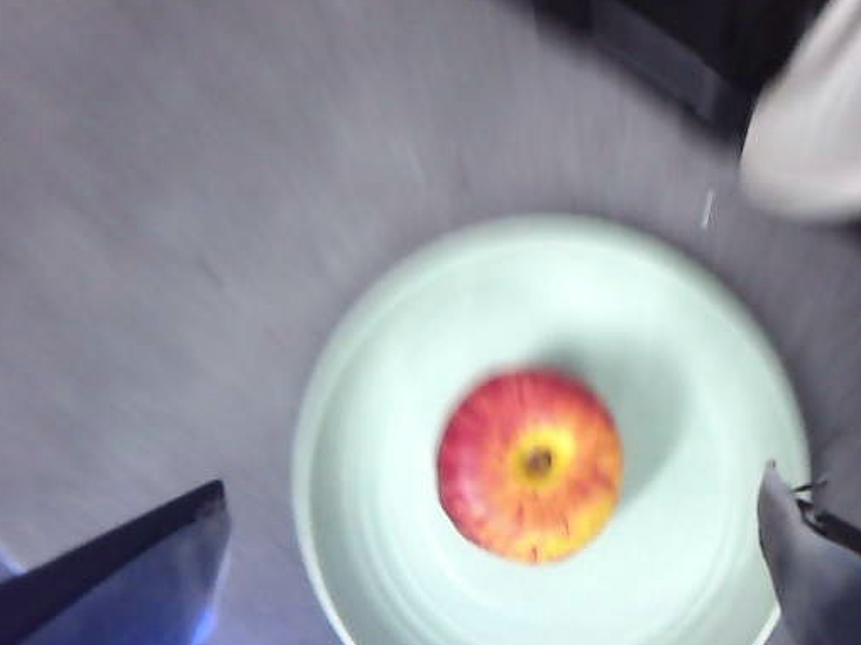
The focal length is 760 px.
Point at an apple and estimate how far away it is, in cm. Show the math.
Pixel: (528, 459)
Endpoints: (529, 369), (529, 562)
Span in pixels = 562 - 369 = 193 px
True span ≈ 6.6 cm
Distance from the camera = focal length * true span / span in pixels = 760 * 6.6 / 193 = 26.0 cm
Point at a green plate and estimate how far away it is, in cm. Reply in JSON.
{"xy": [626, 633], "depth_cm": 30.6}
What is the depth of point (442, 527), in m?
0.32
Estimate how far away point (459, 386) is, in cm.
32.4
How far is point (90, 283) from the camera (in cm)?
34.3
